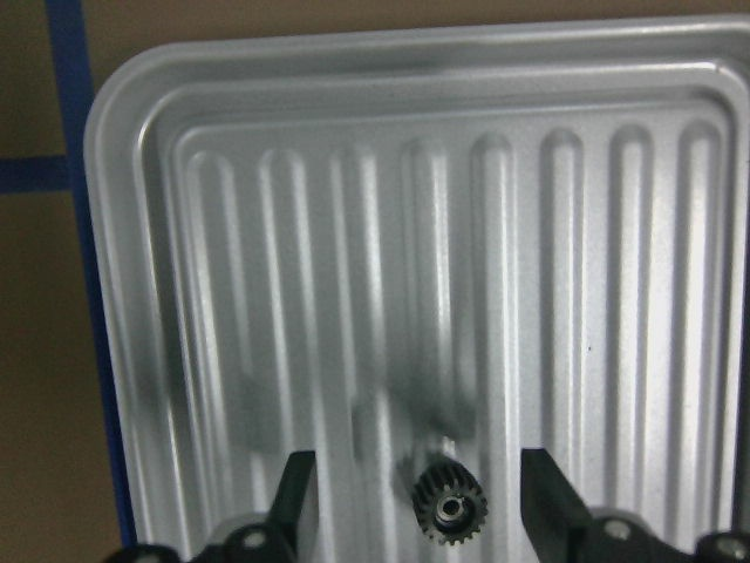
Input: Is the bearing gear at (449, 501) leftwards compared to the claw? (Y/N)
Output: N.
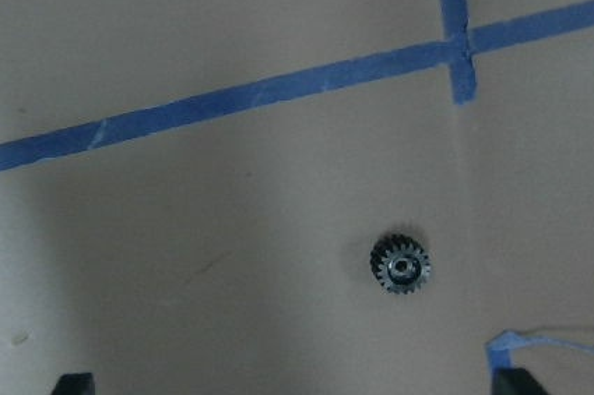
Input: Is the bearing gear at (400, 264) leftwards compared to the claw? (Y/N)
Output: N.
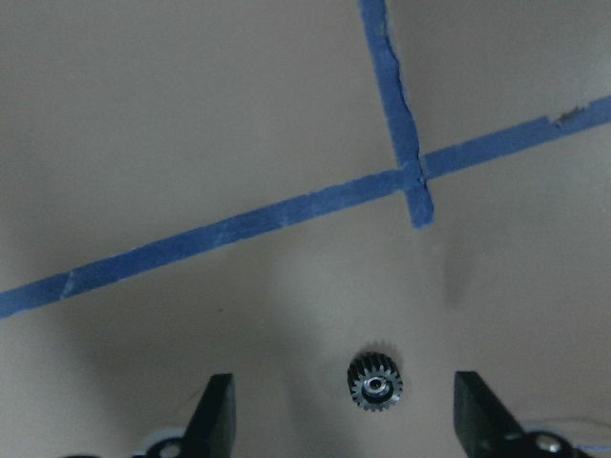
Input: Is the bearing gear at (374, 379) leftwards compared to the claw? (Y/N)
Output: N.
